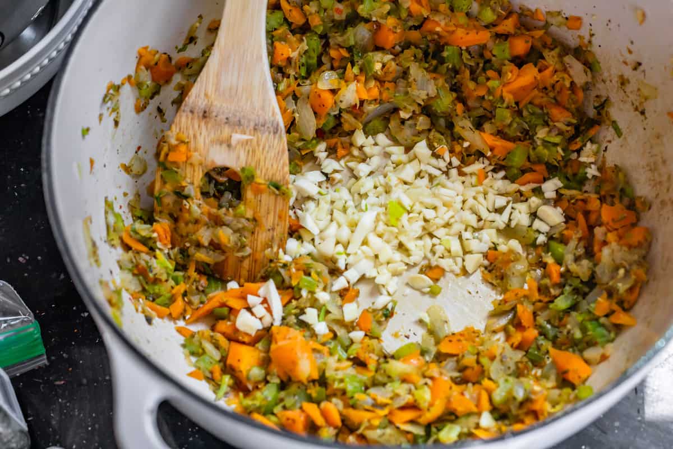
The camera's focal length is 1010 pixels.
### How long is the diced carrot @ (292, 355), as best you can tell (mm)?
25 millimetres

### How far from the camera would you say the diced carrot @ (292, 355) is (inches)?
15.5 inches

